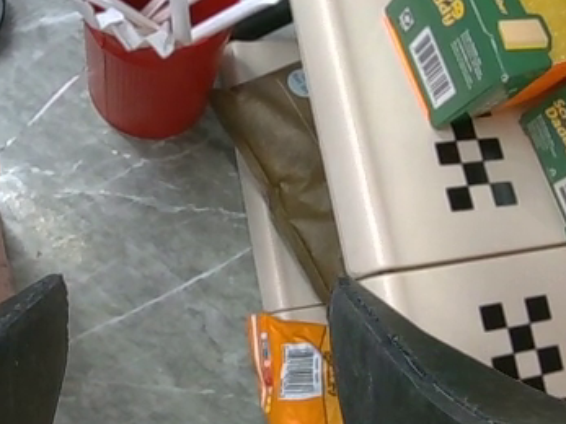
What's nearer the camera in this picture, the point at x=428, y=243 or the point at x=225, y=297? The point at x=428, y=243.
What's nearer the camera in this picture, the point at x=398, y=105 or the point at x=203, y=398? The point at x=398, y=105.
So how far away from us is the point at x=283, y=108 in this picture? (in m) About 0.500 meters.
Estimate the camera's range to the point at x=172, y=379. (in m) About 0.492 meters.
